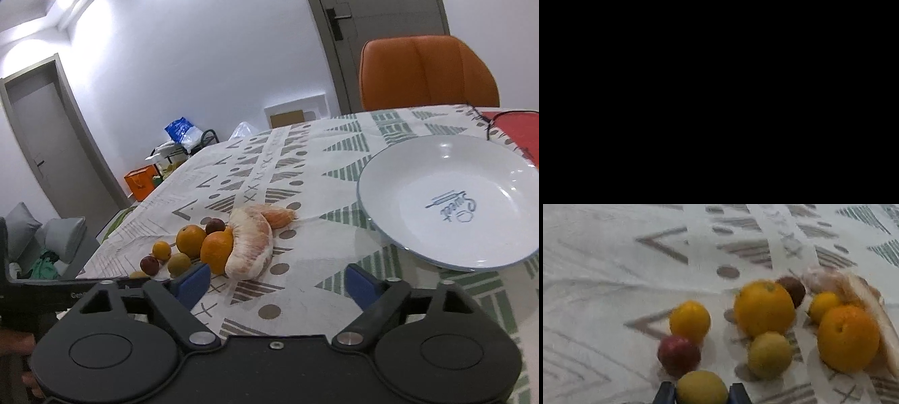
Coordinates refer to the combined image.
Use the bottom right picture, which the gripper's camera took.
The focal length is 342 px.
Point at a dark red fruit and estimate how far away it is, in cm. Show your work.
Pixel: (679, 355)
Edge pixels: (660, 363), (696, 345)
Size in the image = √((696 - 660)² + (363 - 345)²) = 40 px
Real size ≈ 2.1 cm
Depth = focal length × real size / size in the image = 342 × 2.1 / 40 = 18.0 cm
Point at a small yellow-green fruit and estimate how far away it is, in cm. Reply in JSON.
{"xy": [701, 397], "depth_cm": 14.1}
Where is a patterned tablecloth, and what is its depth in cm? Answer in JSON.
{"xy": [570, 289], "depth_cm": 21.9}
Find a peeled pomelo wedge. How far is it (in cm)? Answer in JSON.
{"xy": [889, 334], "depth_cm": 20.2}
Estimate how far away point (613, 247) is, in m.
0.256
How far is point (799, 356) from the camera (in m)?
0.214
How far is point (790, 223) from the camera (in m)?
0.335
